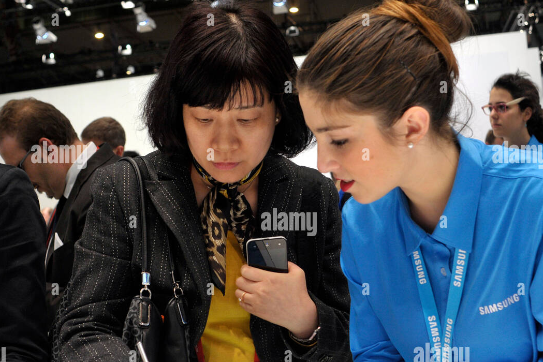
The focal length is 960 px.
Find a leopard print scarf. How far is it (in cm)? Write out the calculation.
Position in the image: (224, 219)
Edges: (219, 289), (228, 184)
Apparent span = √((228 - 219)² + (289 - 184)²) = 105 px
Actual span ≈ 15.8 cm
Distance = focal length · actual span / apparent span = 960 · 15.8 / 105 = 144.5 cm
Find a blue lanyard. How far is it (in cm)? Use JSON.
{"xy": [433, 317], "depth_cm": 122.0}
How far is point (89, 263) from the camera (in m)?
1.35
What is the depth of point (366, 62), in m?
1.19
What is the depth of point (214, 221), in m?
1.43
